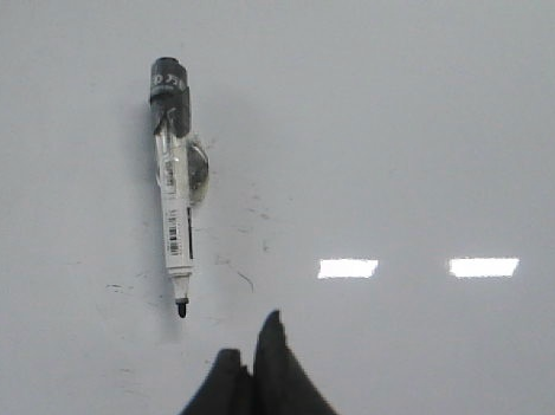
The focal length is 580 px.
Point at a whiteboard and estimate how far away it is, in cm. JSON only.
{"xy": [470, 142], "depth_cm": 32.4}
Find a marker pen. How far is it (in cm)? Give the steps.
Position in the image: (174, 201)
Edges: (171, 58), (192, 273)
Span in the image = sqrt((192 - 171)^2 + (273 - 58)^2) = 216 px
Actual span ≈ 11.3 cm
Distance = focal length * actual span / span in the image = 580 * 11.3 / 216 = 30.3 cm
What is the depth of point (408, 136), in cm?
32.6
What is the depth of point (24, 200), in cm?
33.1
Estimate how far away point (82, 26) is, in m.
0.339
